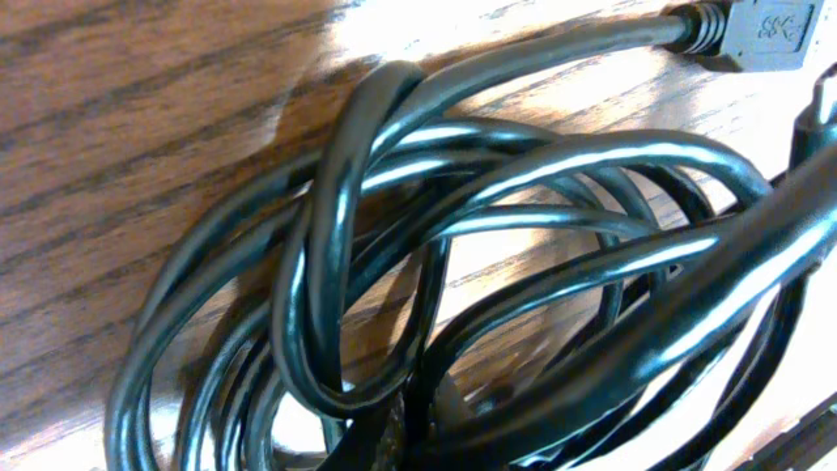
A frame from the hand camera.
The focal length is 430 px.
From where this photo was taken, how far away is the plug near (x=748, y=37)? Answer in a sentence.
It's about 8.1 centimetres away.

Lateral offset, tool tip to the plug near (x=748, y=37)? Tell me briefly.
6.5 centimetres right, more or less.

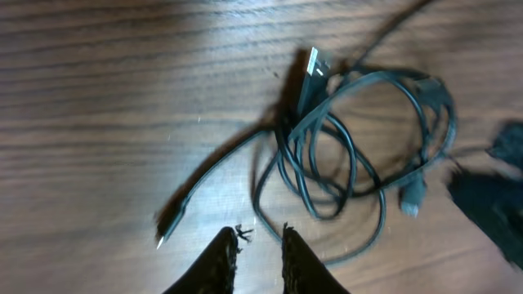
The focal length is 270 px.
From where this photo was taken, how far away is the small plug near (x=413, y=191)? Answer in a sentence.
It's about 21.0 centimetres away.

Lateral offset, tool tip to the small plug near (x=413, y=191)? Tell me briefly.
12.1 centimetres right, more or less.

